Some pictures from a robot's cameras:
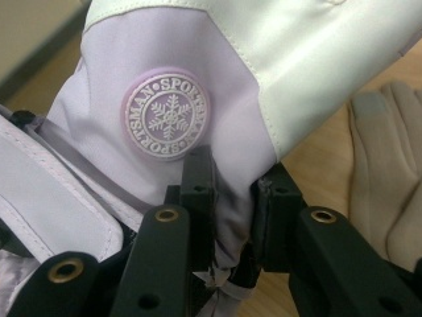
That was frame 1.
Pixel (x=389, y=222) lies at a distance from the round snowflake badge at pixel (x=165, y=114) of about 15.6 cm.
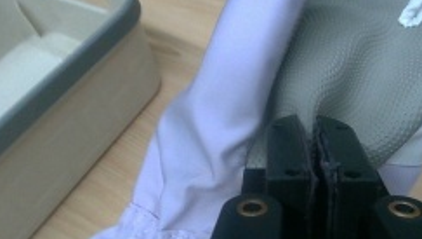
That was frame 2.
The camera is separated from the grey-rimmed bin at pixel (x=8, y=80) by 38.1 cm.
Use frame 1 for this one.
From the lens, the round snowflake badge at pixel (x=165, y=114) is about 9.2 cm away.
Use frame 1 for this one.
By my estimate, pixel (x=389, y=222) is 17.4 cm from the camera.
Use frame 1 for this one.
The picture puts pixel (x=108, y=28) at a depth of 8.3 cm.
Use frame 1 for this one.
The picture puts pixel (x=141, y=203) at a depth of 9.7 cm.
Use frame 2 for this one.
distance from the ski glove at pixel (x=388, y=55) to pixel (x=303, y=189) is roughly 7.0 cm
